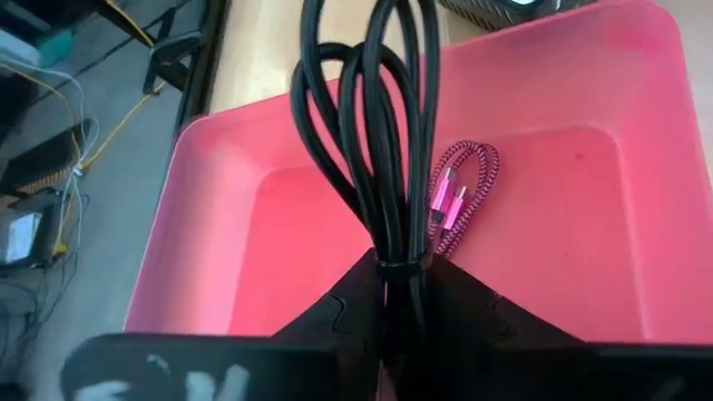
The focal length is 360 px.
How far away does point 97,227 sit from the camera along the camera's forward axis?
83.37 inches

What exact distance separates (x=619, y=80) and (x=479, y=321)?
133 mm

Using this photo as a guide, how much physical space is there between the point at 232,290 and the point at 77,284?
93.24 inches

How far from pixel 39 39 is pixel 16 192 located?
146.2 cm

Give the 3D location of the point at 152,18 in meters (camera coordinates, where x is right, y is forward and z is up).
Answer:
(-1.589, 2.730, 1.421)

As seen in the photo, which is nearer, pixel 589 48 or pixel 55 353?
pixel 589 48

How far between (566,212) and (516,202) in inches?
0.90

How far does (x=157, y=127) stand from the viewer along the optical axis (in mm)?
2141

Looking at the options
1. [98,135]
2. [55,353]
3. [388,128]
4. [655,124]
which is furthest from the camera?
[98,135]

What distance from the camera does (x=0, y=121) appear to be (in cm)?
347.8

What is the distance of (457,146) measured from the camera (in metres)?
0.20

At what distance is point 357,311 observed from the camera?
2.64 inches

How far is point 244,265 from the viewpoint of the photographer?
10.14 inches

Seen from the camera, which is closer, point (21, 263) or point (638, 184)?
point (638, 184)

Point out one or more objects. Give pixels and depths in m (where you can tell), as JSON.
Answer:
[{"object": "maroon coiled cable", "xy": [462, 194]}, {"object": "pink plastic bin", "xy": [224, 224], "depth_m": 0.253}]

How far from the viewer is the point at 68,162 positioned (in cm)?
263.2

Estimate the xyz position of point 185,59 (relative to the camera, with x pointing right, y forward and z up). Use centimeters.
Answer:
(-19.0, 39.1, 15.8)

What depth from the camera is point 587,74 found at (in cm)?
15.0
